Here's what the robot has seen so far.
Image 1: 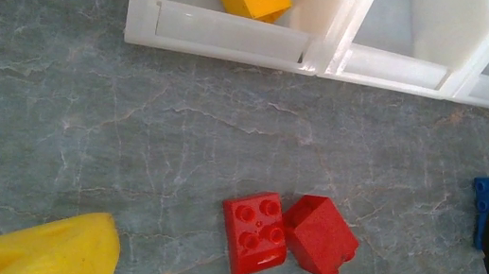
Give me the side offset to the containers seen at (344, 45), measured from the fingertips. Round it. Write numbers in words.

Three centimetres right

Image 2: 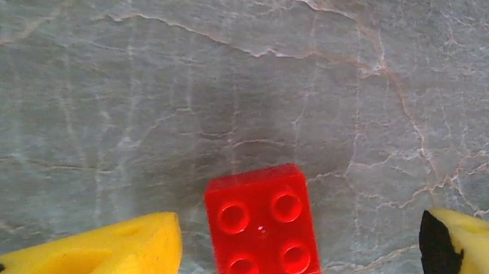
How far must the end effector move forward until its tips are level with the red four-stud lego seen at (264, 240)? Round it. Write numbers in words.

One centimetre

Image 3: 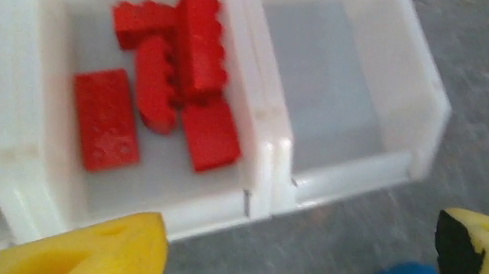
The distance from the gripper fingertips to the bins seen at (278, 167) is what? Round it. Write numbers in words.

Twelve centimetres

